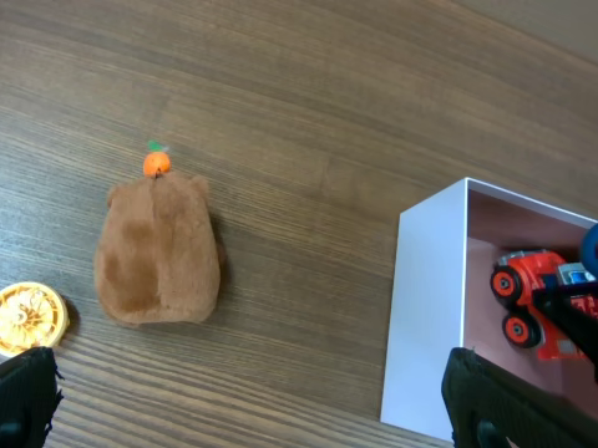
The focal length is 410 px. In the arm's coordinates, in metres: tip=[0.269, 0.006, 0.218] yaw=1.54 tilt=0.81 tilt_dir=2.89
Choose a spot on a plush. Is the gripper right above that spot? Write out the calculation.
Plush: at (156, 256)
Going straight down, the gripper lands at: (182, 362)
Offset right in the picture ≈ -0.025 m
Offset up in the picture ≈ 0.062 m
Picture right, in the arm's axes = (cos(yaw), sin(yaw)) = (cos(1.54), sin(1.54)) = (0.031, 1.000)
Picture up, in the arm's axes = (-sin(yaw), cos(yaw)) = (-1.000, 0.031)
Move = offset right × picture right + offset up × picture up = -0.025 × (0.031, 1.000) + 0.062 × (-1.000, 0.031) = (-0.063, -0.023) m
Goal = tip + move = (0.269, 0.006) + (-0.063, -0.023) = (0.206, -0.017) m
Distance to move = √((-0.063)² + (-0.023)²) = 0.067 m
Lined up (within 0.02 m)? 0.067 ≥ 0.02, so no
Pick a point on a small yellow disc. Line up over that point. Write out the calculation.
Small yellow disc: at (25, 316)
Going straight down, the gripper lands at: (182, 362)
Offset right in the picture ≈ -0.109 m
Offset up in the picture ≈ 0.029 m
Picture right, in the arm's axes = (cos(yaw), sin(yaw)) = (cos(1.54), sin(1.54)) = (0.031, 1.000)
Picture up, in the arm's axes = (-sin(yaw), cos(yaw)) = (-1.000, 0.031)
Move = offset right × picture right + offset up × picture up = -0.109 × (0.031, 1.000) + 0.029 × (-1.000, 0.031) = (-0.032, -0.108) m
Goal = tip + move = (0.269, 0.006) + (-0.032, -0.108) = (0.237, -0.102) m
Distance to move = √((-0.032)² + (-0.108)²) = 0.113 m
Already lined up (within 0.02 m)? 0.113 ≥ 0.02, so no
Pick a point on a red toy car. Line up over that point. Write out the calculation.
Red toy car: at (521, 269)
Going straight down, the gripper lands at: (182, 362)
Offset right in the picture ≈ 0.297 m
Offset up in the picture ≈ 0.082 m
Picture right, in the arm's axes = (cos(yaw), sin(yaw)) = (cos(1.54), sin(1.54)) = (0.031, 1.000)
Picture up, in the arm's axes = (-sin(yaw), cos(yaw)) = (-1.000, 0.031)
Move = offset right × picture right + offset up × picture up = 0.297 × (0.031, 1.000) + 0.082 × (-1.000, 0.031) = (-0.073, 0.300) m
Goal = tip + move = (0.269, 0.006) + (-0.073, 0.300) = (0.196, 0.306) m
Distance to move = √((-0.073)² + 0.300²) = 0.309 m
Already lined up (within 0.02 m)? 0.309 ≥ 0.02, so no
